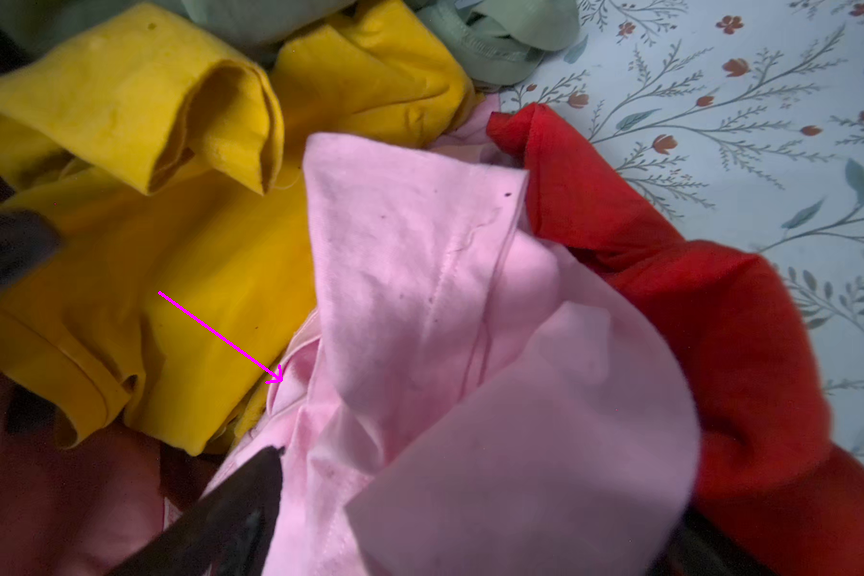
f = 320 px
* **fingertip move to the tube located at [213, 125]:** Left by 8.3 centimeters, then up by 8.2 centimeters, then forward by 7.0 centimeters
